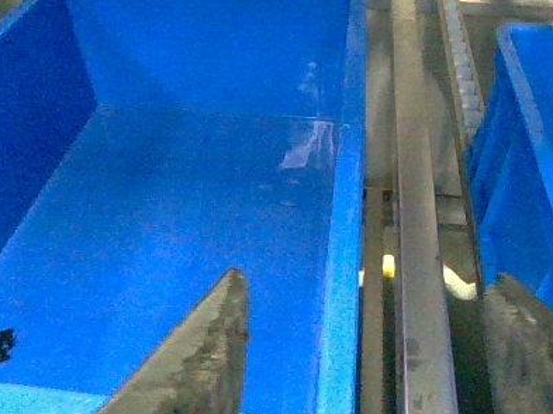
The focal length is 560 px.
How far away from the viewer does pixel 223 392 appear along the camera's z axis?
0.275 feet

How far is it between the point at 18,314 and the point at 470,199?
0.444 meters

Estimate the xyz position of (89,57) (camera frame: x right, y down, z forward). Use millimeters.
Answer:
(-233, -187, 701)

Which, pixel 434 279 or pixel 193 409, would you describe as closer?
pixel 193 409

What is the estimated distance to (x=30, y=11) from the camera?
59.2 centimetres

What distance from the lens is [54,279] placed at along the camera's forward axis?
538mm

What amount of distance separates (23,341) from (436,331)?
34.0 cm

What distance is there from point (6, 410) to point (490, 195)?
0.448 meters

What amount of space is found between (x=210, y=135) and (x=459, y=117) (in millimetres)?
305

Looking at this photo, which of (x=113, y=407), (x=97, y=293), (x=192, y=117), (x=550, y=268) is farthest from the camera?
(x=192, y=117)

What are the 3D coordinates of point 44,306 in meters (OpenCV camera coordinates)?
(-0.205, 0.087, 0.517)

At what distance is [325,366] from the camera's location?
0.294 m

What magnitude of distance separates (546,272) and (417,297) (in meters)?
0.106

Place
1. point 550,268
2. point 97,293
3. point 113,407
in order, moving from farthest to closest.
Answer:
point 97,293 → point 550,268 → point 113,407

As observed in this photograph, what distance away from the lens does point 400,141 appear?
592 millimetres

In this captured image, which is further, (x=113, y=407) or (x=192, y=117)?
(x=192, y=117)

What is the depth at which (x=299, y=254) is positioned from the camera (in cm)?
56.2

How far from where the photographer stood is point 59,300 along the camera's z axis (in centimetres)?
52.1

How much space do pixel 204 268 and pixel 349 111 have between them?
0.671ft

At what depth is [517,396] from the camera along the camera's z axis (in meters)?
0.085

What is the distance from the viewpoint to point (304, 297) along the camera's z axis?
20.70 inches

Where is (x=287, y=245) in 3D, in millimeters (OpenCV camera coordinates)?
(12, 38, 571)

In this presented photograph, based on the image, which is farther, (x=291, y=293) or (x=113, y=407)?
(x=291, y=293)
